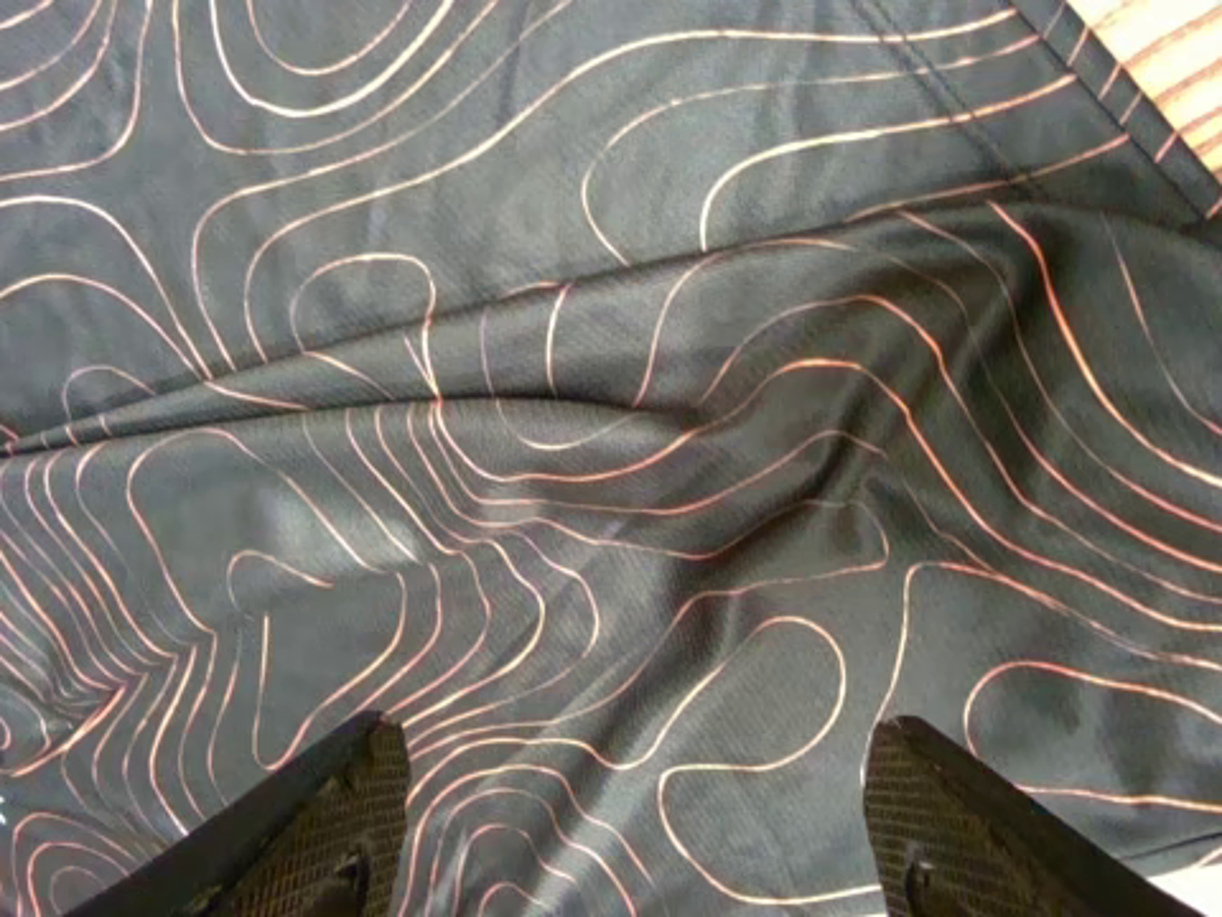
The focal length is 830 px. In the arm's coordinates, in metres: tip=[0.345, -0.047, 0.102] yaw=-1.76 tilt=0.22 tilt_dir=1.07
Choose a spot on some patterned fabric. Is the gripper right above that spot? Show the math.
Patterned fabric: at (645, 390)
Spot straight below the gripper: (735, 441)
Offset right in the picture ~ -0.022 m
Offset up in the picture ~ 0.011 m
Picture right, in the arm's axes = (cos(yaw), sin(yaw)) = (cos(-1.76), sin(-1.76)) = (-0.188, -0.982)
Picture up, in the arm's axes = (-sin(yaw), cos(yaw)) = (0.982, -0.188)
Move = offset right * picture right + offset up * picture up = -0.022 * (-0.188, -0.982) + 0.011 * (0.982, -0.188) = (0.015, 0.020) m
Goal = tip + move = (0.345, -0.047) + (0.015, 0.020) = (0.360, -0.027) m
Distance to move = sqrt(0.015**2 + 0.020**2) = 0.025 m
Lined up (within 0.02 m)? 0.025 >= 0.02, so no
